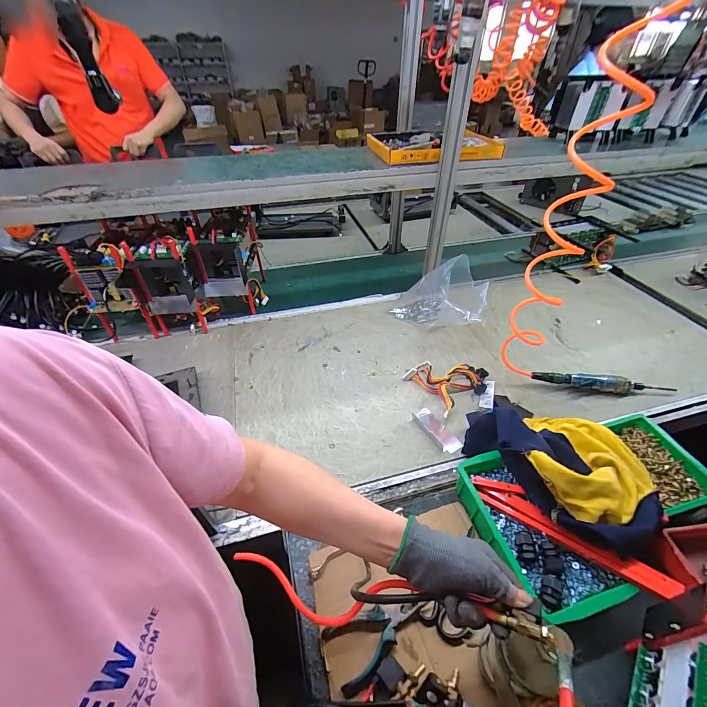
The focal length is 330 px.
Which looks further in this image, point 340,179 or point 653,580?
point 340,179

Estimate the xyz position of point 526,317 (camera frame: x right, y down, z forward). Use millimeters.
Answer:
(574, -119, 1110)

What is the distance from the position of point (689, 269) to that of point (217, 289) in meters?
1.633

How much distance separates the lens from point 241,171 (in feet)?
2.827

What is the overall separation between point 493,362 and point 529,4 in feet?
2.988

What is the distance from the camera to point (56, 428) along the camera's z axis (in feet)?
0.635

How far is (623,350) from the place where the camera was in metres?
0.933

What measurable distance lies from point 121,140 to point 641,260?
2127mm

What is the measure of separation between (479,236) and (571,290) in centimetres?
53.0

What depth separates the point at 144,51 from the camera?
4.331ft

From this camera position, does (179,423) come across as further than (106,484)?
Yes

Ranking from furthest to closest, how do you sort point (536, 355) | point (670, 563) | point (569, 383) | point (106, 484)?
1. point (536, 355)
2. point (569, 383)
3. point (670, 563)
4. point (106, 484)

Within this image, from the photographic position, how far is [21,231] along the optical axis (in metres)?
1.063

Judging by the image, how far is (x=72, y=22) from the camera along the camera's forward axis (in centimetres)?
51.2

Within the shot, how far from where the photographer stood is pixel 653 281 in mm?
1217

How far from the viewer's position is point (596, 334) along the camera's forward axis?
99.5 cm

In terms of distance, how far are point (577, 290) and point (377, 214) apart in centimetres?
96.1

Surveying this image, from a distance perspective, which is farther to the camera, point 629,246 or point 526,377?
point 629,246

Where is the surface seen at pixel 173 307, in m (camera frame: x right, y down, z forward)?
(-0.503, -0.130, 0.936)

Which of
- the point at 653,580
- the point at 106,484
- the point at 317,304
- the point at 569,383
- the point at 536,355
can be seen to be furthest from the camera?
the point at 317,304

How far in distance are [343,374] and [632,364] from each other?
0.779 m

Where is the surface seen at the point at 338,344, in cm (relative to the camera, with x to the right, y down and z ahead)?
(-4.5, -2.6, 98.1)

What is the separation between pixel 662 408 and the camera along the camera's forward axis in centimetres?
79.0
